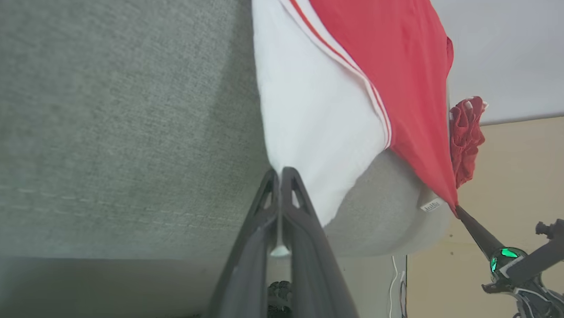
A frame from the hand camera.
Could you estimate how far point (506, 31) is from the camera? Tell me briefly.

About 75.6 cm.

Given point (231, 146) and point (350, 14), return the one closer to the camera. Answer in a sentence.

It's point (231, 146).

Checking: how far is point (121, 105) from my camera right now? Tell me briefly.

10.2 cm or so.

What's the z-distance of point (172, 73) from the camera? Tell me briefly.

About 11.7 cm from the camera.

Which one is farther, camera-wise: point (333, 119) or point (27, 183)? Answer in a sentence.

I'd go with point (333, 119).

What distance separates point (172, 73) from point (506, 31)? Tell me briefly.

About 103.2 cm.

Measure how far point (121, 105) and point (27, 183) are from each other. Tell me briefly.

Just about 4.4 cm.

